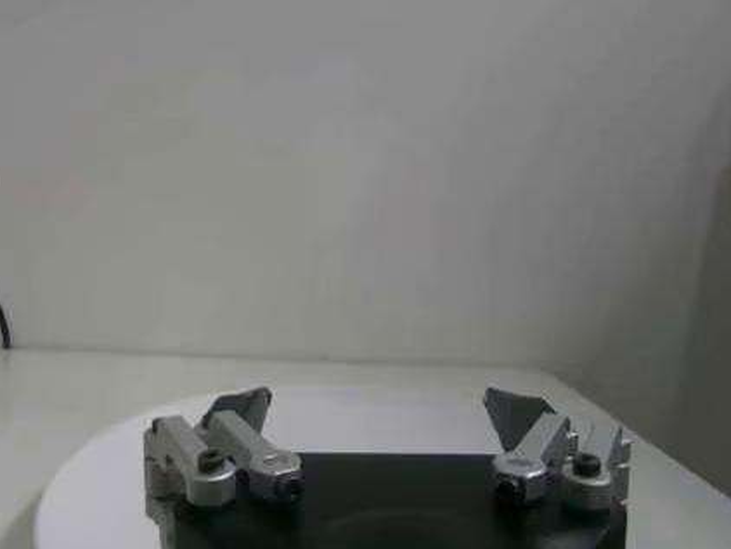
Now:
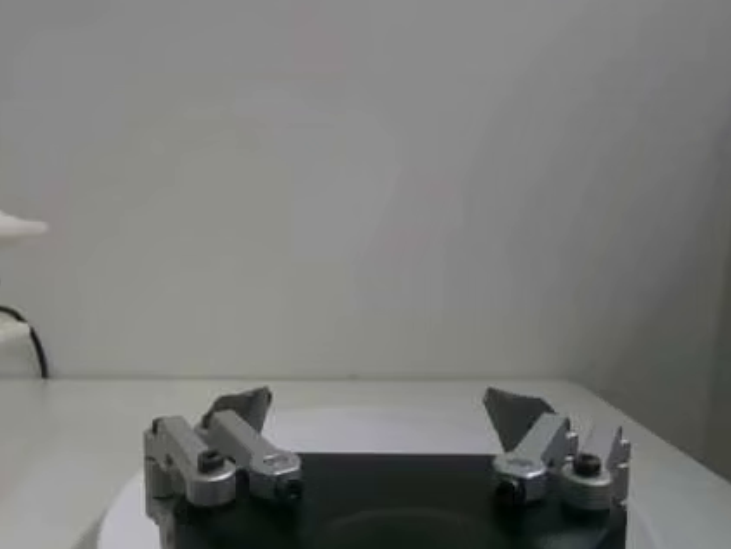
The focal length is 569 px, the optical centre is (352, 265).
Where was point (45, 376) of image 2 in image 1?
[7, 347]
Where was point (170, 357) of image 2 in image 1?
[137, 332]
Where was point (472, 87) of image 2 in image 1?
[456, 69]
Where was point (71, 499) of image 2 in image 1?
[21, 469]
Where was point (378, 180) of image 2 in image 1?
[357, 160]
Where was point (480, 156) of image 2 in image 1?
[462, 140]
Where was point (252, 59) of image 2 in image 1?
[232, 28]
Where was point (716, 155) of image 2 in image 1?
[696, 150]
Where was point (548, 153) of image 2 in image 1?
[530, 140]
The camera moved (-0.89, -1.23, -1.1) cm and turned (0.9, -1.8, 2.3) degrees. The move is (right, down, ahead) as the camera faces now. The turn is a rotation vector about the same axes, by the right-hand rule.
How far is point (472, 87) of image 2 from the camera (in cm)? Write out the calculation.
In image 1: (456, 69)
Lens distortion: small
Without the rotation = (456, 69) rotated by (-0.9, 1.8, -2.3) degrees = (466, 73)
Parallax in y = 73 - 87 = -14 px
Pixels from centre = 73 - 265 = -192 px
Depth = (focal length * move down - pixels from centre * move ahead) / parallax = (569 * (-1.23) - (-192) * (-1.1)) / (-14) = (-699.87 - 211.2) / (-14) = -911.07 / (-14) = 65.1 cm
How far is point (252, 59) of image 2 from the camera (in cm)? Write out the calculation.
In image 1: (232, 28)
Lens distortion: small
Without the rotation = (232, 28) rotated by (-0.9, 1.8, -2.3) degrees = (242, 44)
Parallax in y = 44 - 59 = -15 px
Pixels from centre = 44 - 265 = -221 px
Depth = (focal length * move down - pixels from centre * move ahead) / parallax = (569 * (-1.23) - (-221) * (-1.1)) / (-15) = (-699.87 - 243.1) / (-15) = -942.97 / (-15) = 62.9 cm
